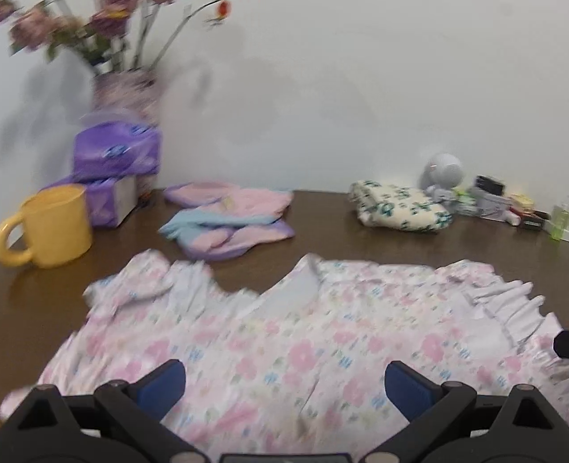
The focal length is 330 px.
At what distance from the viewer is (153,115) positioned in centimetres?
54.3

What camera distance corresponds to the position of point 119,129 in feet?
1.420

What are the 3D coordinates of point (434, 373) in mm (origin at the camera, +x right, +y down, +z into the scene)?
(121, 109, 227)

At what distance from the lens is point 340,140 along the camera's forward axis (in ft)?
2.266

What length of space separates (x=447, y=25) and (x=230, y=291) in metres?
0.759

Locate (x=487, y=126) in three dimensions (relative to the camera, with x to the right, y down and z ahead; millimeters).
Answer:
(514, -291, 707)

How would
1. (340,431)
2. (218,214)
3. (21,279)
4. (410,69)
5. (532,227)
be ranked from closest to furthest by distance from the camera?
(340,431), (21,279), (218,214), (410,69), (532,227)

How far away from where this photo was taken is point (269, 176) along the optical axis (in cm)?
70.1

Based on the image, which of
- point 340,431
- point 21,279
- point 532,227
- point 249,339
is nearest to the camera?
point 340,431

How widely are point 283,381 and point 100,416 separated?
16.7cm

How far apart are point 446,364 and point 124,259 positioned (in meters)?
0.364

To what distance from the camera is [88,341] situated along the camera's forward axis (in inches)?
7.80

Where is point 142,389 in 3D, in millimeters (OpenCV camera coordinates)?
(-46, 49, 90)

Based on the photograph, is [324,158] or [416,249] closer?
[416,249]

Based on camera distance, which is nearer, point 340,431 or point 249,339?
point 340,431

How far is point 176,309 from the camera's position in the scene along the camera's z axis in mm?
271

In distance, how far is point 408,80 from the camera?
65.1 cm

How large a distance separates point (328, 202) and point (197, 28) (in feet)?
1.467

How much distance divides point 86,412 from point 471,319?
33.3 centimetres

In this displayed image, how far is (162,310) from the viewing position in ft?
0.865

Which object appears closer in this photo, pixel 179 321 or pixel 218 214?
pixel 179 321

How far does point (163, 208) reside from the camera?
0.532 metres

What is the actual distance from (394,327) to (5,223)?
0.446 meters
